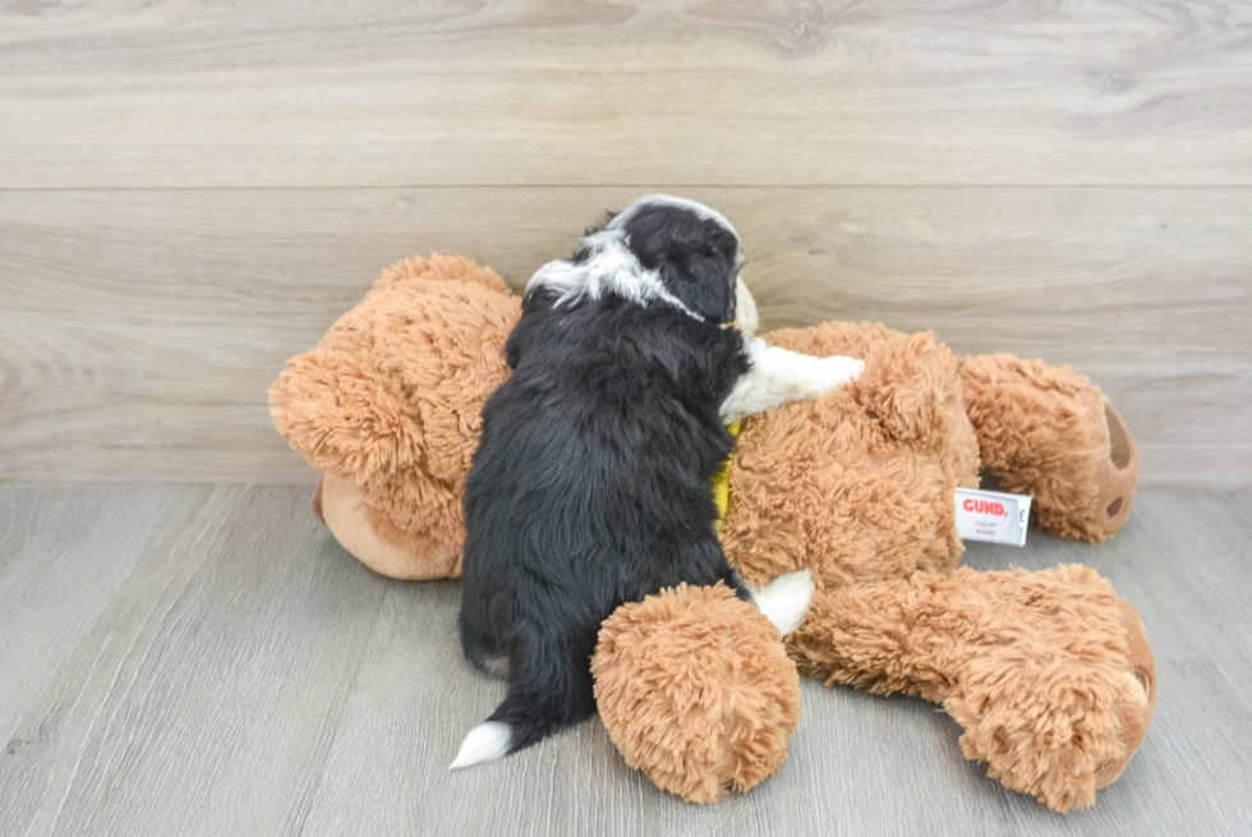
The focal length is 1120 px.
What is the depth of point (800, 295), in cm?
71.9
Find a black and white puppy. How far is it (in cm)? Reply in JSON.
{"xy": [612, 456], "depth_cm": 55.1}
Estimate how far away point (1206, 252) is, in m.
0.702
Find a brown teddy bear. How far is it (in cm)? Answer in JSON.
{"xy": [774, 524], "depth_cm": 60.8}
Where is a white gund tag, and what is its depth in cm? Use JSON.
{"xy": [992, 516], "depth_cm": 64.5}
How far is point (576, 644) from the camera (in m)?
0.546
